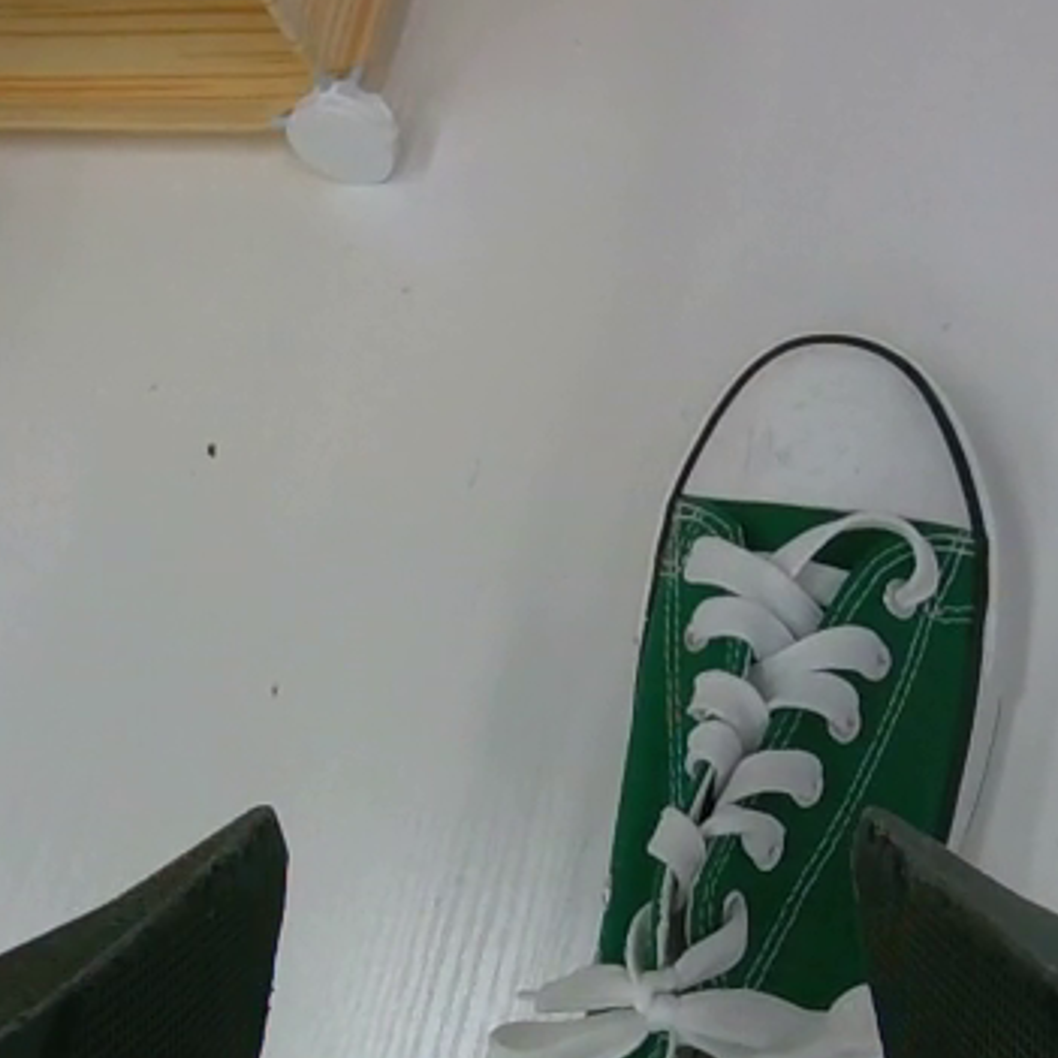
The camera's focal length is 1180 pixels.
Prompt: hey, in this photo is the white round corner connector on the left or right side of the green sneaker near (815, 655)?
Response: left

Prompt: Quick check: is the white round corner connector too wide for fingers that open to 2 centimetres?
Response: Yes

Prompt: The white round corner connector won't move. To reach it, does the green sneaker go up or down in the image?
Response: up

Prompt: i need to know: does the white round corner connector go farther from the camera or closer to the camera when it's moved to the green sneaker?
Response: closer

